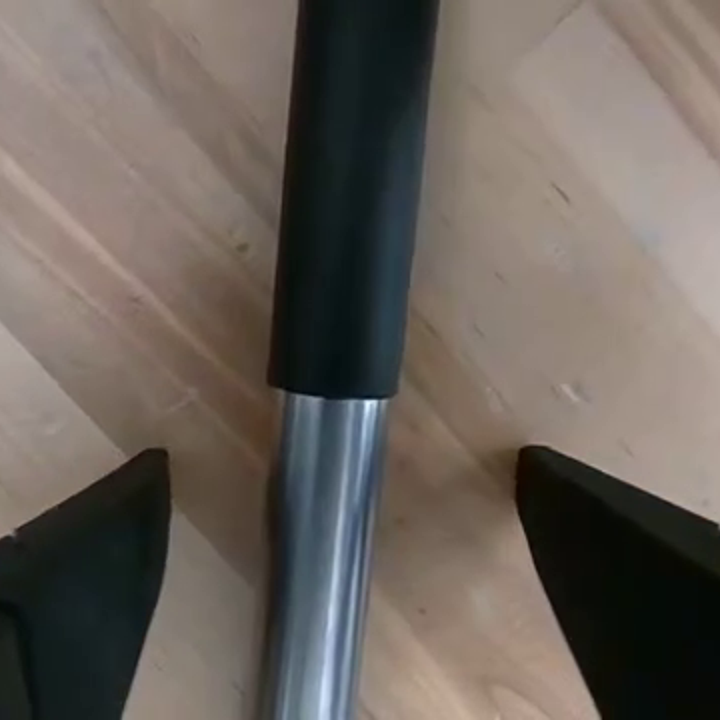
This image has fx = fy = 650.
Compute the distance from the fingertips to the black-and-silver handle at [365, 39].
6.5 cm
